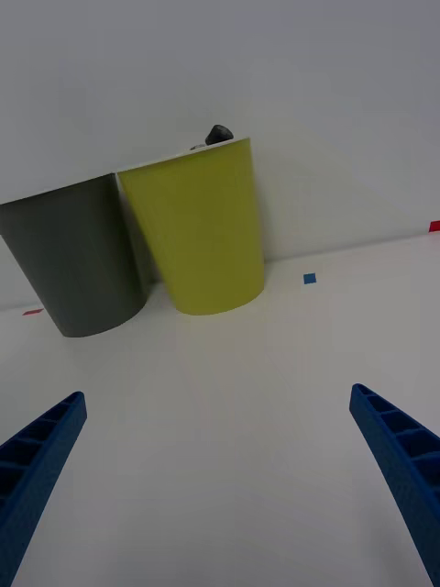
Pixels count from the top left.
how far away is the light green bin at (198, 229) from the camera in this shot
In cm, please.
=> around 48 centimetres
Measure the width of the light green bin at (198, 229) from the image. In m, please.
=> around 0.17 metres
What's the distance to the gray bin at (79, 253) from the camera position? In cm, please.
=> around 52 centimetres
